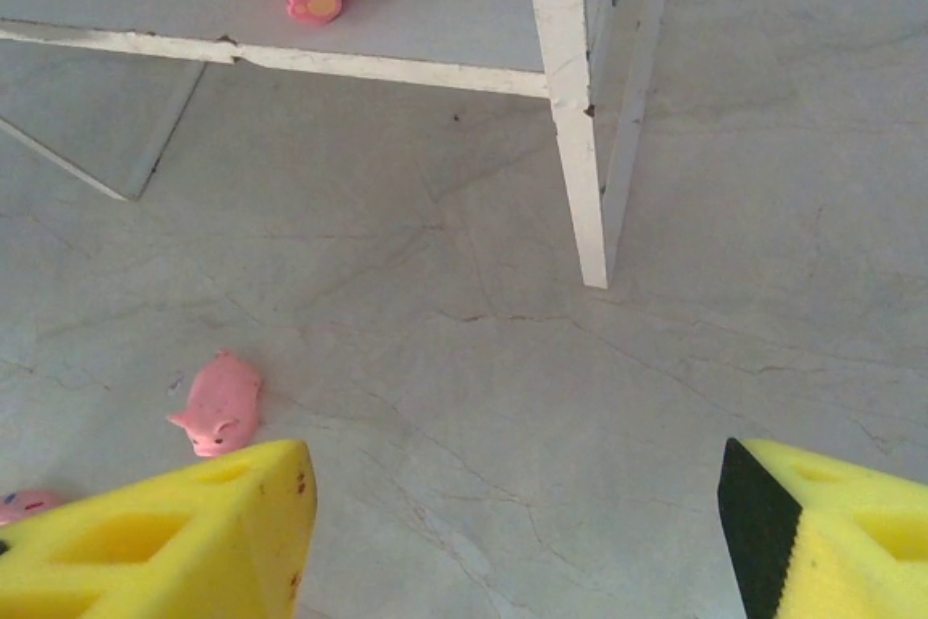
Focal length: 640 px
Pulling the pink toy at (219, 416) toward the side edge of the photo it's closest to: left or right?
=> left
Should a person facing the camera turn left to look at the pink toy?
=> no
